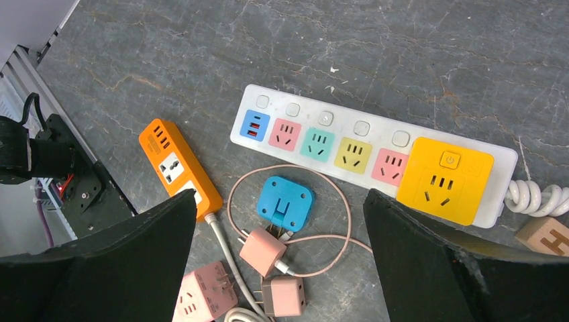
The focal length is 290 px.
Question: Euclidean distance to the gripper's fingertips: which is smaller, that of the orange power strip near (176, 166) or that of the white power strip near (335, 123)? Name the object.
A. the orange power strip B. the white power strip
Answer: B

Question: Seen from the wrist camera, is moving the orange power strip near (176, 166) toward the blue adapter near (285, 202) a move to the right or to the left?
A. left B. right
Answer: B

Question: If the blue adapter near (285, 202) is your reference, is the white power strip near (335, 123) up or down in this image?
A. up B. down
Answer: A

